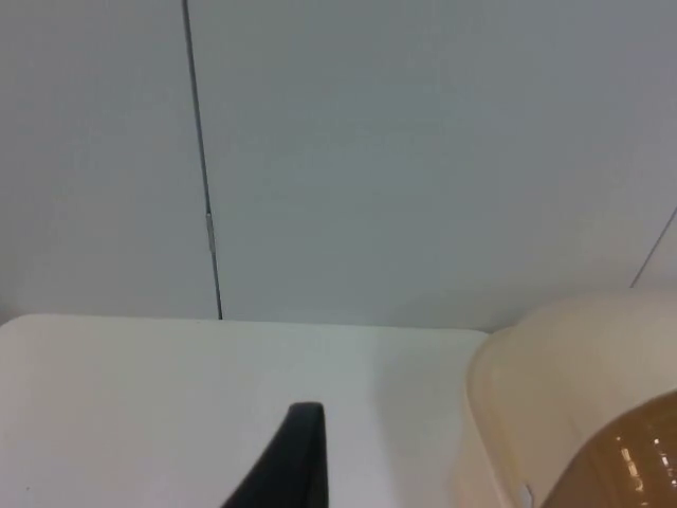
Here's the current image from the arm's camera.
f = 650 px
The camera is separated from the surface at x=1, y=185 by fifty-two centimetres.
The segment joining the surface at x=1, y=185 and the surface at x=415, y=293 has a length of thirty-seven centimetres.
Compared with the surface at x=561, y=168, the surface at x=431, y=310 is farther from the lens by fourteen centimetres.
